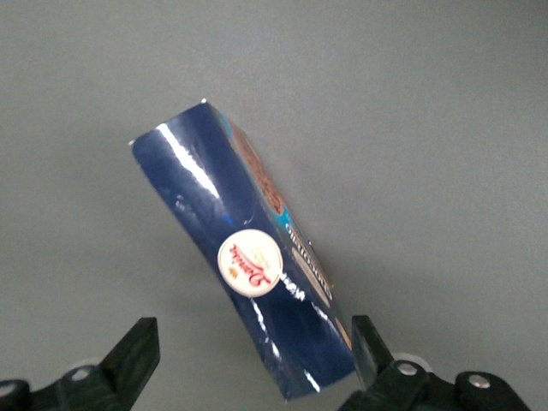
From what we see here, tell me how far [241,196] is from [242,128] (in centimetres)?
12.3

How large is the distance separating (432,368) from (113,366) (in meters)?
0.276

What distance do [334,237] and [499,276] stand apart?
0.147 meters

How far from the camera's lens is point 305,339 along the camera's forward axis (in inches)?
6.50

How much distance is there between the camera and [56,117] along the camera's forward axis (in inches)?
10.49

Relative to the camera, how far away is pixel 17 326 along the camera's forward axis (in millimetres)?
289

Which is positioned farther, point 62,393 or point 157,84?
point 157,84

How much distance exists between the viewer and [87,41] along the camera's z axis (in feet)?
0.850

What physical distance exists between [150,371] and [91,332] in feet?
0.620

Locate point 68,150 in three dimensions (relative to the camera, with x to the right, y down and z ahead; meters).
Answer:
(-0.170, -0.049, 0.270)

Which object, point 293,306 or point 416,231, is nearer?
point 293,306

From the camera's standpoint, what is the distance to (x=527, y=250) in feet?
0.917

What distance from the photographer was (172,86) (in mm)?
262

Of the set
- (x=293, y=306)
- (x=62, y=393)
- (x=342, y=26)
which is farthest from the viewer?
(x=342, y=26)

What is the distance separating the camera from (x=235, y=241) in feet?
0.520

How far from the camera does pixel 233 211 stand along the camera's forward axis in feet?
0.516

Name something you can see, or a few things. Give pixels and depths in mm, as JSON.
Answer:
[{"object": "box", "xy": [248, 256], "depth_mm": 160}]

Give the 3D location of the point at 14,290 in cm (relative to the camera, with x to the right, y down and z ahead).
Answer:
(-22.7, 7.0, 28.6)
